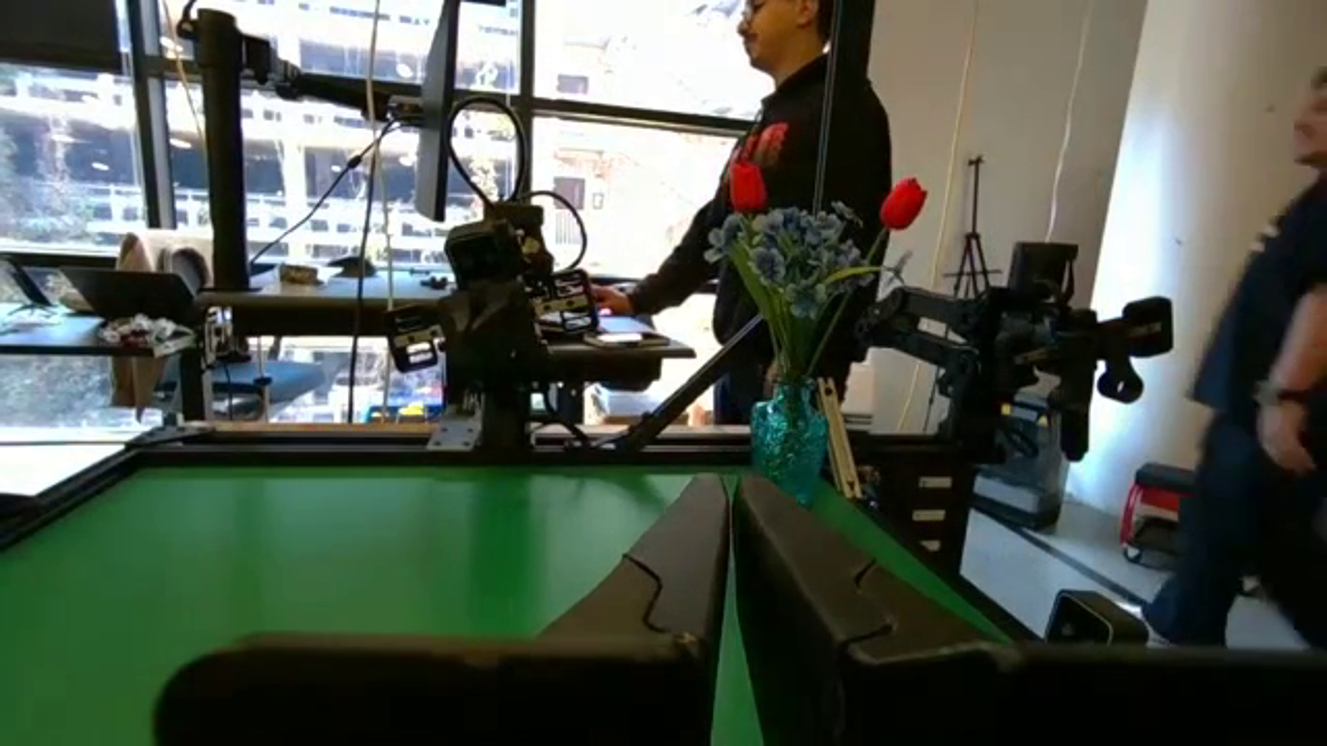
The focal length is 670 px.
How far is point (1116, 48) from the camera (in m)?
3.137
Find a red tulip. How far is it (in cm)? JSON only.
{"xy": [905, 199], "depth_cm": 60.8}
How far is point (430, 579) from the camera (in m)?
0.504
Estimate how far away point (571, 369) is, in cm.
114.9
